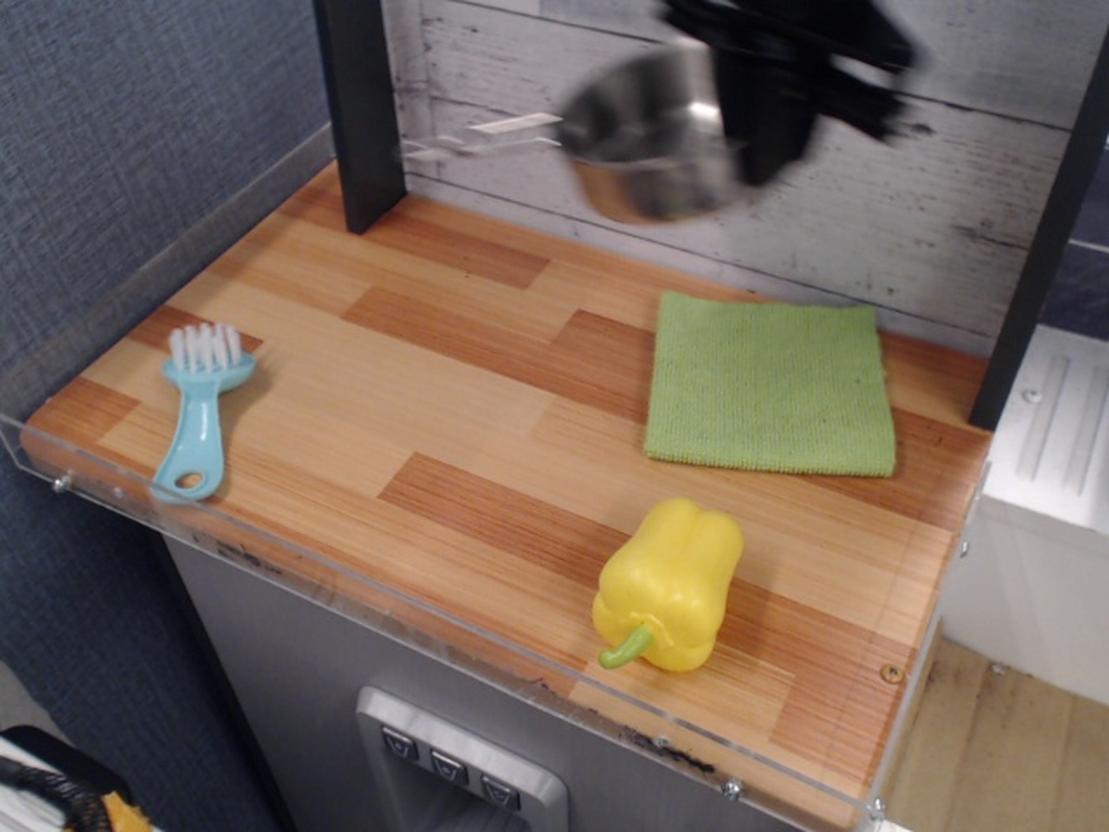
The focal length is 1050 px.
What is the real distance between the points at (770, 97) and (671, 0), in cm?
6.0
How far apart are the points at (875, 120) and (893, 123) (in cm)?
0.5
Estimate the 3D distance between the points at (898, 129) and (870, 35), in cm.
3.0
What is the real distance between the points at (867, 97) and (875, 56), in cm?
1.9
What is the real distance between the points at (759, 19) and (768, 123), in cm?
3.6
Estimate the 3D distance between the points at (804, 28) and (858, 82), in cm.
2.6
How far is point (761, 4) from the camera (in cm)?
33.0
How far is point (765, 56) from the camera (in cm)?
35.1
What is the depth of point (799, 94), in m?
0.338
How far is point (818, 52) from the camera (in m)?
0.334
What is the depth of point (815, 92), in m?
0.341
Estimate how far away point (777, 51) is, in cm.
34.8
